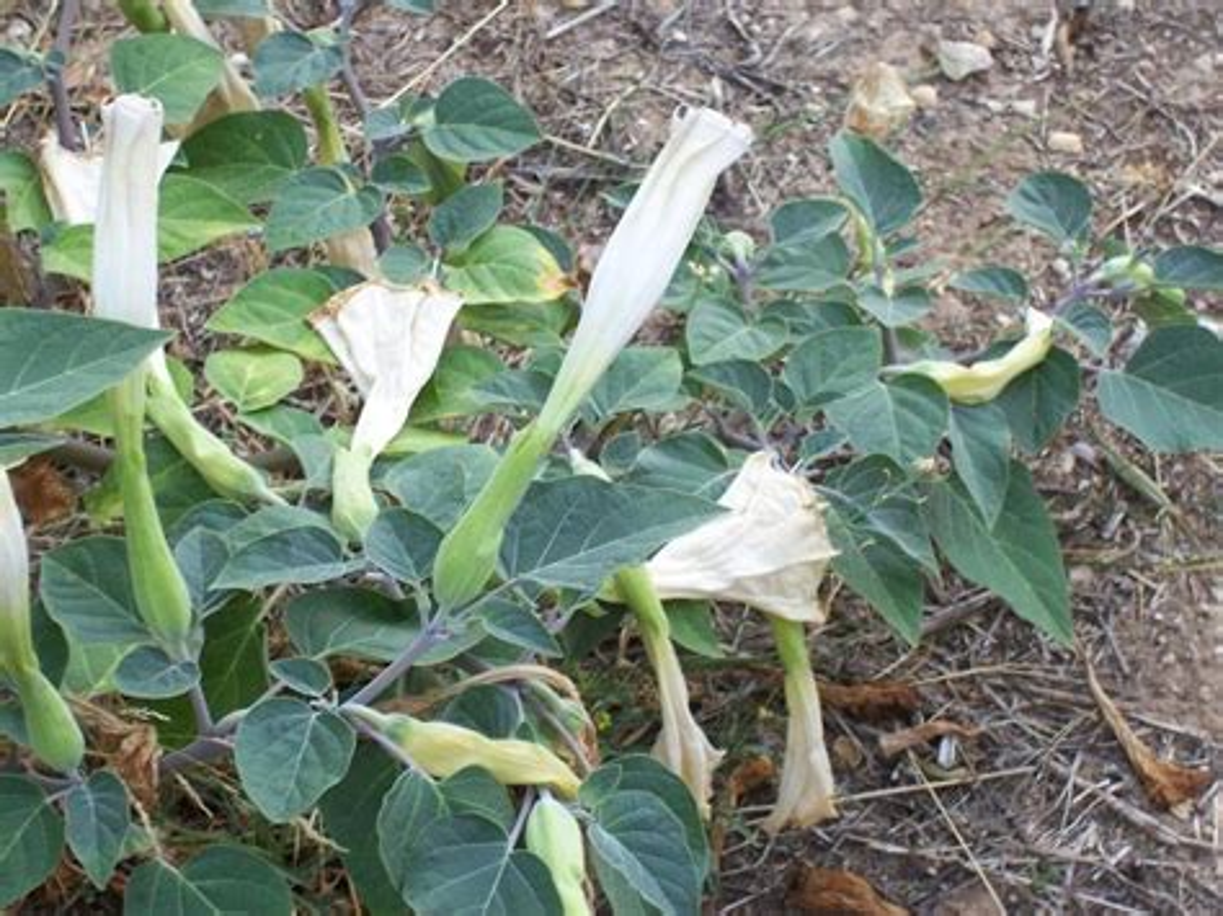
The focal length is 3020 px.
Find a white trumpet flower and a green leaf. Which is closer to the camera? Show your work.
White trumpet flower: pixel (380, 375), depth ≈ 116.5 cm
Green leaf: pixel (592, 530), depth ≈ 94.4 cm
Comparison: 94.4 < 116.5
Closer to the camera: green leaf
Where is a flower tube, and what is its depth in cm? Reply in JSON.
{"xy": [135, 308], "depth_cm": 88.1}
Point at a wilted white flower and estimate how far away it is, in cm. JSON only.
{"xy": [646, 248], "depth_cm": 88.3}
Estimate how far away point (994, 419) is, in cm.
119.0
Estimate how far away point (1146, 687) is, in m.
1.291
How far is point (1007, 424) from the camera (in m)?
1.202
